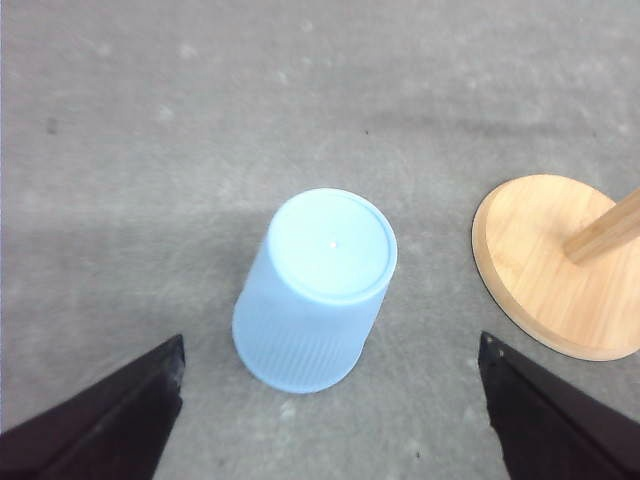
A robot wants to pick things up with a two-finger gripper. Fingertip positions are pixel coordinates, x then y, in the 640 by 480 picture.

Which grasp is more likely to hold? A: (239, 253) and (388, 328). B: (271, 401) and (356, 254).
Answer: A

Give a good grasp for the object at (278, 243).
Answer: [[238, 258], [394, 315]]

